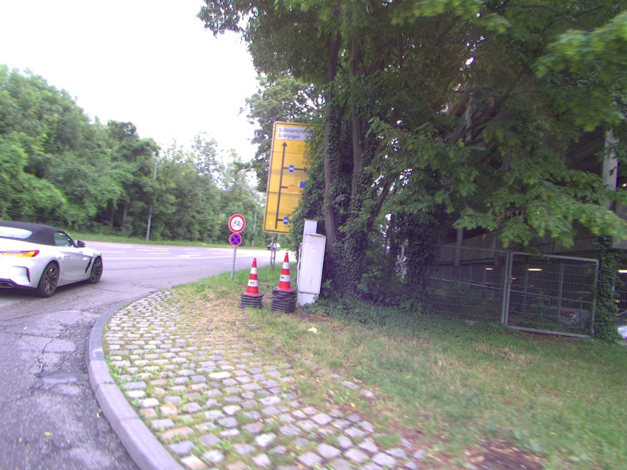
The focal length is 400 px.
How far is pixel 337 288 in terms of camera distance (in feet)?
31.2

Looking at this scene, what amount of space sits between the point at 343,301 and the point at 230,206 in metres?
60.4

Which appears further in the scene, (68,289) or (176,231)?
(176,231)

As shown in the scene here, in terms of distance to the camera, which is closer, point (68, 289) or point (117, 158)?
point (68, 289)

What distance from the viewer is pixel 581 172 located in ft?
18.1

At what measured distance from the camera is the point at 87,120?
3735cm

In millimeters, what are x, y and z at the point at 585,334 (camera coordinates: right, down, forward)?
(6429, 2259, 9402)

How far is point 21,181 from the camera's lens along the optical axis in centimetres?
2632

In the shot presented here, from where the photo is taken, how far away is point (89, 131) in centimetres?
4199

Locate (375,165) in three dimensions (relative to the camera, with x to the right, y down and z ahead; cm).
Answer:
(142, -153, 917)

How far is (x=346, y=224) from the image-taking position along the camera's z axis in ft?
36.6

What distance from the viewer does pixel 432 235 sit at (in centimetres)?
968

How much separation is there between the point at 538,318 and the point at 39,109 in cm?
3905

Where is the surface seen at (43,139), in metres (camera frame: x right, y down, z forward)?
(-22.54, -7.69, 32.97)

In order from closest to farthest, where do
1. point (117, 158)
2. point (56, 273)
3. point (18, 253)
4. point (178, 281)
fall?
1. point (18, 253)
2. point (56, 273)
3. point (178, 281)
4. point (117, 158)

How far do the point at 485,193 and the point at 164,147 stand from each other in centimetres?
3949

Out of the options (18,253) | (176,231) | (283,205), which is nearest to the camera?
(18,253)

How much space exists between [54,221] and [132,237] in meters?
9.67

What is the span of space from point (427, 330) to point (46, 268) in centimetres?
745

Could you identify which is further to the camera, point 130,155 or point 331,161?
point 130,155

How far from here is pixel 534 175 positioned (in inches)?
206

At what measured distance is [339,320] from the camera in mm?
7908

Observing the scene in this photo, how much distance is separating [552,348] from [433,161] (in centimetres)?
492
